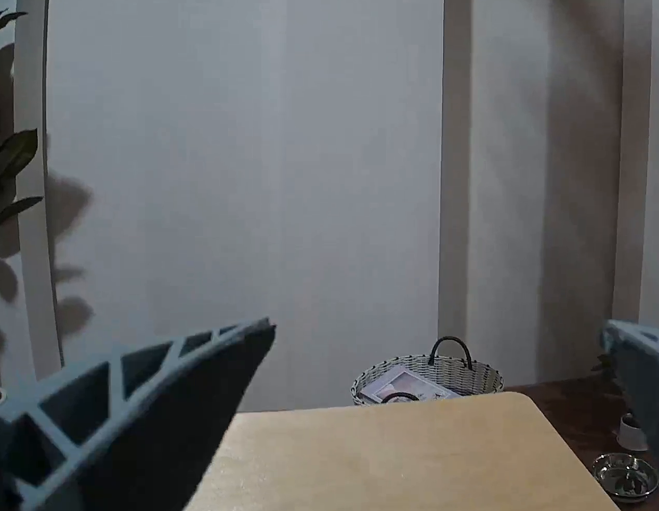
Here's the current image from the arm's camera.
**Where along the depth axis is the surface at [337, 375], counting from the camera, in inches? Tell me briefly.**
The estimated depth of the surface at [337, 375] from the camera is 70.3 in.

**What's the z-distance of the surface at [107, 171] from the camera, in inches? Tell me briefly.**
The surface at [107, 171] lies at roughly 69.7 in from the camera.

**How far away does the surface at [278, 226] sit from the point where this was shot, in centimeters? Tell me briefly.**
Seen from the camera, the surface at [278, 226] lies at a depth of 182.6 cm.

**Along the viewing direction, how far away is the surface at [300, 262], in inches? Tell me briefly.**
The surface at [300, 262] sits 66.1 in from the camera.

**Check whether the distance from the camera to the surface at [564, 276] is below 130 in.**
yep

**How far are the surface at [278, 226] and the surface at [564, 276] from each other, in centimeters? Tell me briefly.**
The real-world distance between the surface at [278, 226] and the surface at [564, 276] is approximately 113.6 cm.

